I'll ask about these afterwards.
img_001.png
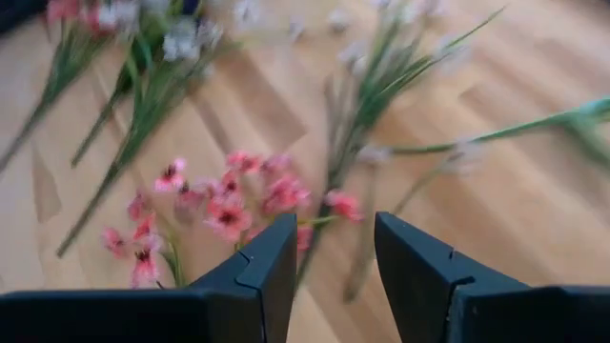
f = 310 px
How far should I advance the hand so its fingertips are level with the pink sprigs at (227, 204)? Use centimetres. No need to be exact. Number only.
17
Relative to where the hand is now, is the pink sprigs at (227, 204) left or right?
left
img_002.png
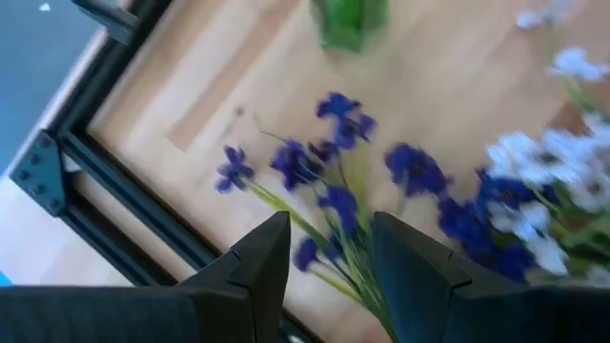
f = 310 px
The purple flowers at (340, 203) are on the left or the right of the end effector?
right
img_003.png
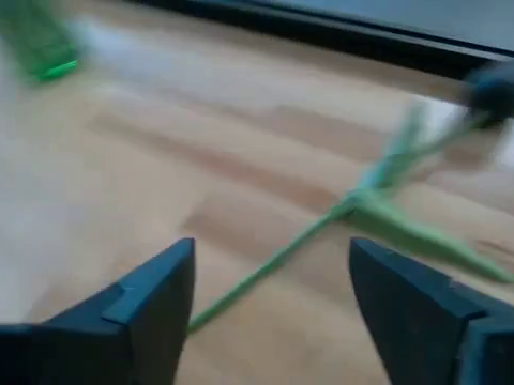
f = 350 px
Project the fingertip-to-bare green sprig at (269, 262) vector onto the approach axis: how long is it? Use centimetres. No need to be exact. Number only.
6
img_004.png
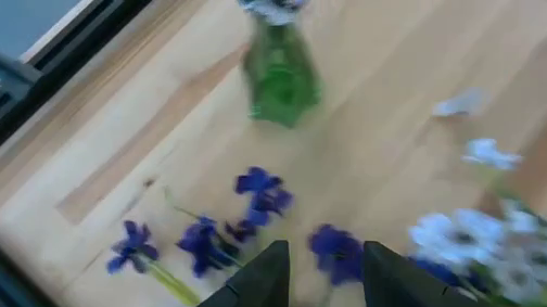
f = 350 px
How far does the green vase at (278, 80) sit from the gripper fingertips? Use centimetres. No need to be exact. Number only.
20
